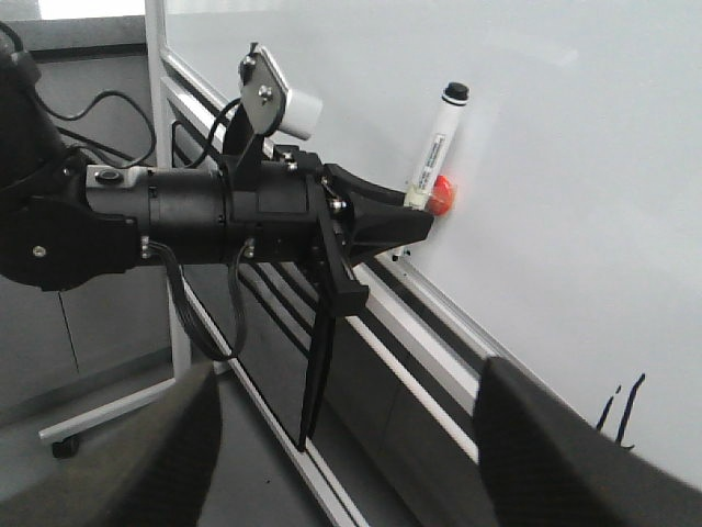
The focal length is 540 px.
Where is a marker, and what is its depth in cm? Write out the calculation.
Pixel: (454, 99)
Endpoints: (414, 208), (460, 84)
Size in the image = √((460 − 414)² + (208 − 84)²) = 132 px
Real size ≈ 8.5 cm
Depth = focal length × real size ÷ size in the image = 540 × 8.5 ÷ 132 = 34.8 cm
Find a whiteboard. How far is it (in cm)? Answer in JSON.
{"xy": [566, 247], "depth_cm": 30.0}
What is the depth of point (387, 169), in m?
0.406
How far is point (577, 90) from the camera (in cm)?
27.1
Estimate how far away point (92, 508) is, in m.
0.063
